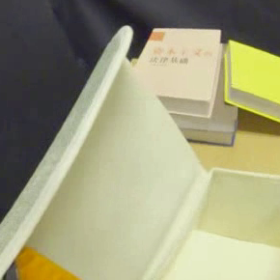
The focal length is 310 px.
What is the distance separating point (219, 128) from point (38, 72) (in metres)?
0.60

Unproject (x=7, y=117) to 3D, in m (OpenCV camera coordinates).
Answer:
(-0.387, -0.076, 0.848)

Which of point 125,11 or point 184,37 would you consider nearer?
point 184,37

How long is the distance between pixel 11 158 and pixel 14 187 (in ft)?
0.39

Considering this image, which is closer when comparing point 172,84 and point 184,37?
point 172,84

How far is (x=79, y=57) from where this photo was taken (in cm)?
101.0

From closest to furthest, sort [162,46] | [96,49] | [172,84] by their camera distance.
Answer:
1. [172,84]
2. [162,46]
3. [96,49]

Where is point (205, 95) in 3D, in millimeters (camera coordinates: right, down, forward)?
(115, -80, 516)

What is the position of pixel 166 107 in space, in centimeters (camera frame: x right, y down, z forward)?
(4.8, -6.1, 54.0)

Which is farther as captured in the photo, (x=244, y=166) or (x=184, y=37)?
(x=184, y=37)

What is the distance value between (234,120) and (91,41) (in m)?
0.60

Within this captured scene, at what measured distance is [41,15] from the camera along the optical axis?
2.736 feet

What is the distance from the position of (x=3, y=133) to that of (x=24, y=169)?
171mm

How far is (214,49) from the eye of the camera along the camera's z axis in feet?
2.01

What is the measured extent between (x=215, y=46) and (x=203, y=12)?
0.683 feet

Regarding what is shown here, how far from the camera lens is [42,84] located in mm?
913

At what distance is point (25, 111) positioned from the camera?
89.4cm

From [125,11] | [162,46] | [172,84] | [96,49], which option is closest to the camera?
[172,84]

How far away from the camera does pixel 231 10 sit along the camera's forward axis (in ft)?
2.38

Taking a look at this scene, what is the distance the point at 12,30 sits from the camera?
775 millimetres

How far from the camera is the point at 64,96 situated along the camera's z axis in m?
1.00

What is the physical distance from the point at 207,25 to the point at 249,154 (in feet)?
1.38

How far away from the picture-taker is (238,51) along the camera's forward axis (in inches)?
23.68
